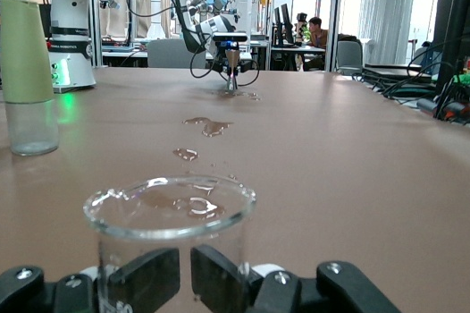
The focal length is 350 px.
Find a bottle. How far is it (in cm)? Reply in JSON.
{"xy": [24, 58], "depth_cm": 50.5}
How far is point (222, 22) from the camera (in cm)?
111.2
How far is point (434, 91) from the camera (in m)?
1.146
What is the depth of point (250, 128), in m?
0.723
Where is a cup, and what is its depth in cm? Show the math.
Location: (175, 268)
Edges: (99, 253), (243, 253)
Size in pixels = 243 - 99 = 144 px
True size ≈ 4.2 cm
Depth = focal length × true size / size in pixels = 350 × 4.2 / 144 = 10.2 cm
